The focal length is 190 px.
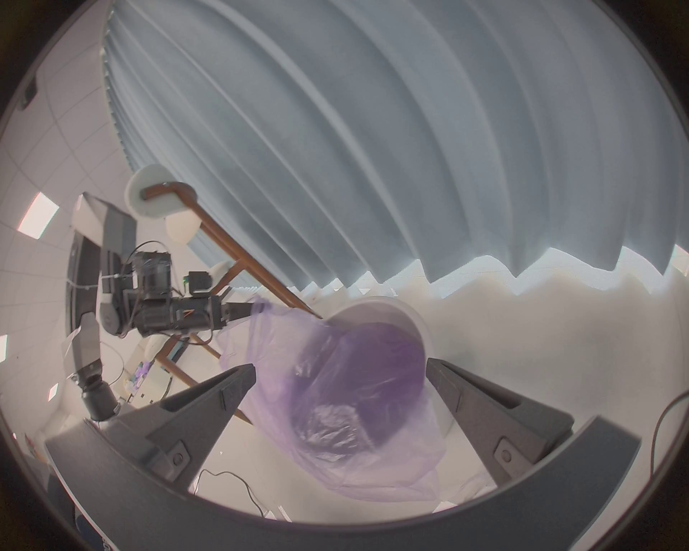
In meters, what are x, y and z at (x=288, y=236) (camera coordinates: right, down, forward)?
(-0.229, -0.158, 0.752)

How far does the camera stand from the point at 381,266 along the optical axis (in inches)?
22.84

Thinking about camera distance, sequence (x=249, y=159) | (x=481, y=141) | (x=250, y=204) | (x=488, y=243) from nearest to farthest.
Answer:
(x=481, y=141)
(x=488, y=243)
(x=249, y=159)
(x=250, y=204)

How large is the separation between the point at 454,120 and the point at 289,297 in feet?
1.887

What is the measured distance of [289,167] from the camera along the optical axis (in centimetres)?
41.7

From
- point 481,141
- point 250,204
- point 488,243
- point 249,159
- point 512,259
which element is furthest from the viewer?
point 250,204

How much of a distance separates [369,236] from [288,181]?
1.019ft

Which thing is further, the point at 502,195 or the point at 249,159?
the point at 249,159

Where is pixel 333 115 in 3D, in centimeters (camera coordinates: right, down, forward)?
(-1.9, -28.0, 26.7)

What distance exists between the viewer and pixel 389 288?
61.6 centimetres

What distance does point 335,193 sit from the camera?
0.458 meters

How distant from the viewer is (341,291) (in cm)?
81.0

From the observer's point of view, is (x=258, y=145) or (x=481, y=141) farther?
(x=258, y=145)

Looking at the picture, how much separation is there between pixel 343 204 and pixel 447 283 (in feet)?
1.152

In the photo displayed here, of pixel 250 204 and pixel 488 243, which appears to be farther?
pixel 250 204

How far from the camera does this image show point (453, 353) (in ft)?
1.147

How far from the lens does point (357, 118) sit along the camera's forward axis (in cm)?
26.6

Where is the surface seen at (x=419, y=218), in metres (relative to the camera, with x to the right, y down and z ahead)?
(0.163, -0.122, 0.375)

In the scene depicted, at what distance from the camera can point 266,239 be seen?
2.706 ft

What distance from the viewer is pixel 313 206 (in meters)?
0.592

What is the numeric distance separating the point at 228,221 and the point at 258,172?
0.434 metres

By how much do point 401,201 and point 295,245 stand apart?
1.750ft

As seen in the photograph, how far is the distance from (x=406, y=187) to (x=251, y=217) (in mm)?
678
